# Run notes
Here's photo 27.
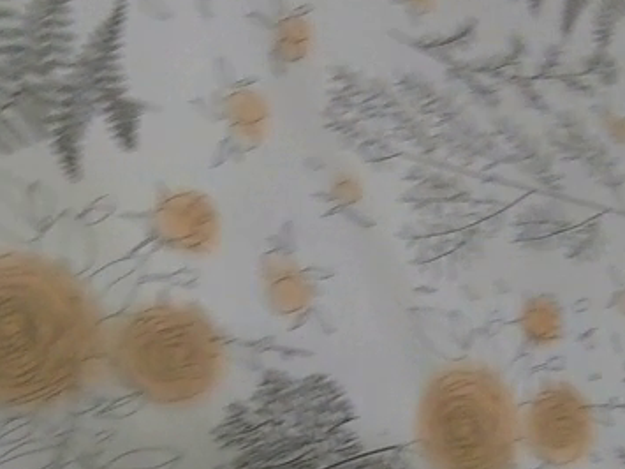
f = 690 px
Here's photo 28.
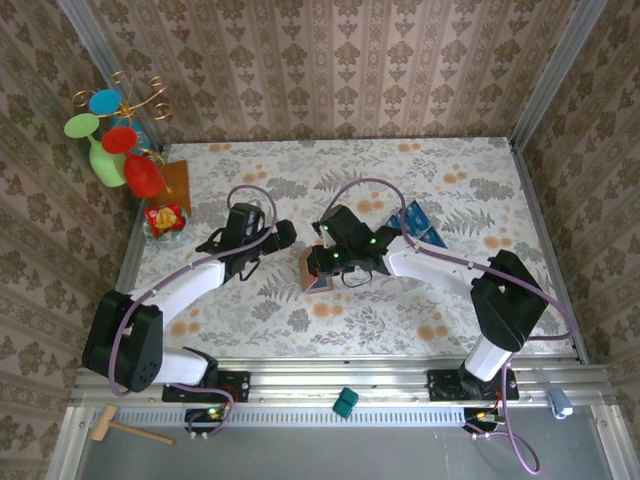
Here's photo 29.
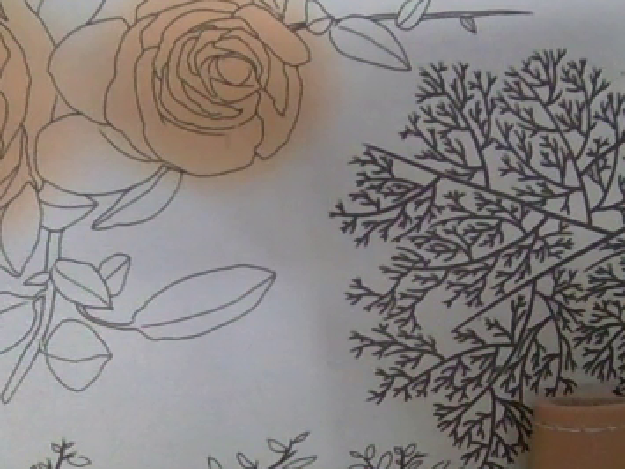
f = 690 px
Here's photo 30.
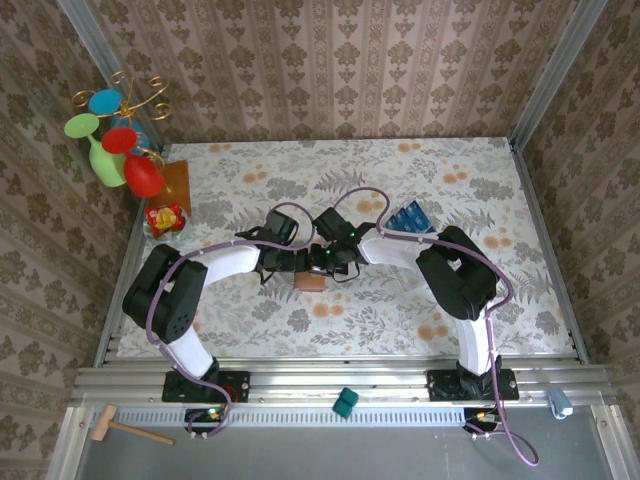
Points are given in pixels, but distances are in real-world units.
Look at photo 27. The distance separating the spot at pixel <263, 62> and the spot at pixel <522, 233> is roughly 11.6 cm.
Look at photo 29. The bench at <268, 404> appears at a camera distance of 9.5 cm.
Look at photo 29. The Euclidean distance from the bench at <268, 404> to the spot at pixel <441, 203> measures 3.7 cm.
